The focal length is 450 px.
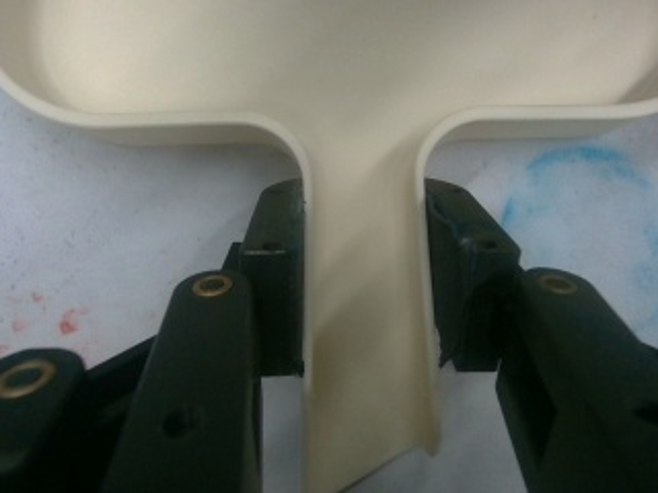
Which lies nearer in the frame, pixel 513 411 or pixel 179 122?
pixel 513 411

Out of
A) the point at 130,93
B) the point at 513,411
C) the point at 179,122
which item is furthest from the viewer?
the point at 130,93

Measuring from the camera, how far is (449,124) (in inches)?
3.72

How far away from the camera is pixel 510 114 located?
9.2 centimetres

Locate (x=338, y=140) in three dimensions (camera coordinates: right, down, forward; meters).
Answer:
(0.002, -0.026, 0.108)

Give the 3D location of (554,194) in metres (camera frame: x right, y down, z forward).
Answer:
(0.057, -0.013, 0.112)

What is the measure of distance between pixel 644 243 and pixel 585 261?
16 mm

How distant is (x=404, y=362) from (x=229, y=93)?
0.078 meters

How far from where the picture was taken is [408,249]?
102 millimetres

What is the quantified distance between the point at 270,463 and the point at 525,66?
0.367 ft

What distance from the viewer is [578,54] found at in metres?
0.109

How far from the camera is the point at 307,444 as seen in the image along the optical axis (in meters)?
0.090

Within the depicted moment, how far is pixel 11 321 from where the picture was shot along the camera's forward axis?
4.37 inches

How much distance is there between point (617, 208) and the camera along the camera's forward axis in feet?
0.362

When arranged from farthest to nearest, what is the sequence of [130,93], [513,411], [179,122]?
[130,93]
[179,122]
[513,411]

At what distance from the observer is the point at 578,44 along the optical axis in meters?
0.110

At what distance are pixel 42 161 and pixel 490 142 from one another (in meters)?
0.115

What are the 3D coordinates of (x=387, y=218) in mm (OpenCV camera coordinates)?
(14, -6, 105)

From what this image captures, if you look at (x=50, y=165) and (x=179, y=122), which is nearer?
(x=179, y=122)

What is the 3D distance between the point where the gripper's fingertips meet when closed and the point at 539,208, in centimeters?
4.7

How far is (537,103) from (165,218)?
97mm

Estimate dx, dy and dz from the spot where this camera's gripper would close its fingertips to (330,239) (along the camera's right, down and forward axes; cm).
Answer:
(-0.7, 0.3, -0.3)

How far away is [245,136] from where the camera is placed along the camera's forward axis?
9.9 cm

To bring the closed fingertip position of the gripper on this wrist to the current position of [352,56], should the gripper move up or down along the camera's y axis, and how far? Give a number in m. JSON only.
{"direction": "up", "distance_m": 0.043}

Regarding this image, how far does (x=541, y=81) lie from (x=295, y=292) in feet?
0.274

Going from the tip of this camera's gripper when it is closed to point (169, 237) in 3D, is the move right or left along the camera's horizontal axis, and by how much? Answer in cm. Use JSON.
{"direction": "left", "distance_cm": 4.7}
